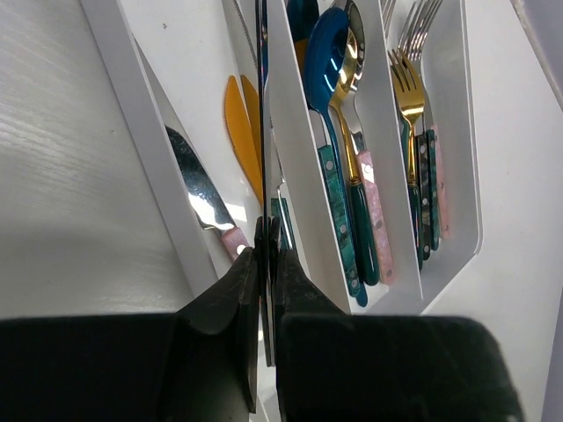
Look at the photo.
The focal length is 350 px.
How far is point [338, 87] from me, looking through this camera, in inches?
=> About 8.6 in.
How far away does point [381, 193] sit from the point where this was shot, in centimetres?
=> About 26.2 cm.
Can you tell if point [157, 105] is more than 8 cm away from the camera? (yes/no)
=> Yes.
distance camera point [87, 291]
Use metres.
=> About 0.148 m.
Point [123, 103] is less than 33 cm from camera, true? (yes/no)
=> Yes.
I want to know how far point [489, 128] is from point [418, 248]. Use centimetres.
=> About 22.5 cm.
